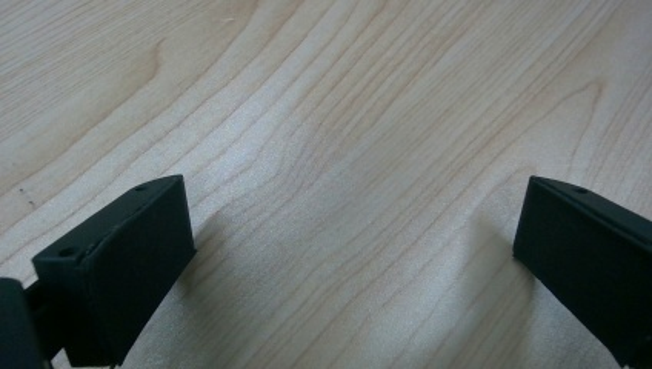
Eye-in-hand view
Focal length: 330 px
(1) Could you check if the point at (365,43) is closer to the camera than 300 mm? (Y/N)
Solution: Y
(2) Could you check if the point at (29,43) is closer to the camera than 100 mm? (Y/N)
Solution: N
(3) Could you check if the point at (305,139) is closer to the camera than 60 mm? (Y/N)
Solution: N
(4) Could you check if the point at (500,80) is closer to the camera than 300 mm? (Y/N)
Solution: Y
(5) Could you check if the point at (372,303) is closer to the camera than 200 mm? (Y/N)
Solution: Y
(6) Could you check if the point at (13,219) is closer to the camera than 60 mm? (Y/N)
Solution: N
